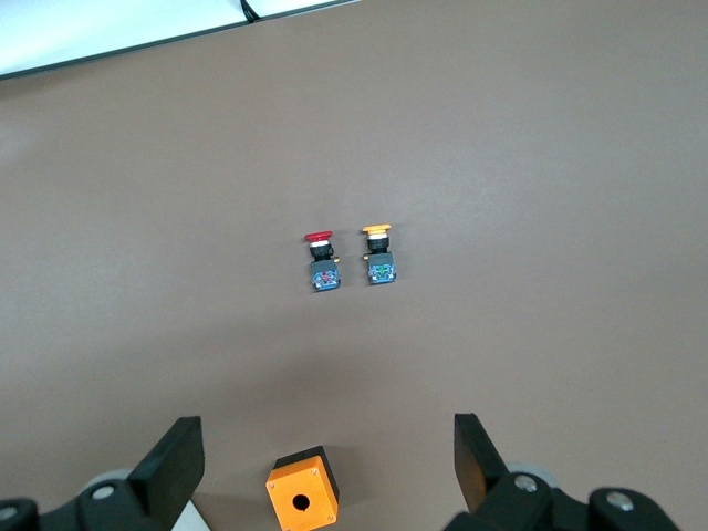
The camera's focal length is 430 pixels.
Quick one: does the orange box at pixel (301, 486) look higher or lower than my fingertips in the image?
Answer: lower
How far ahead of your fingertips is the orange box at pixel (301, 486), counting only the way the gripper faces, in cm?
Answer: 35.6
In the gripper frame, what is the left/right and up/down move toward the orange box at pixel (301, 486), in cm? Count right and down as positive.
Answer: [-5.7, 26.4]
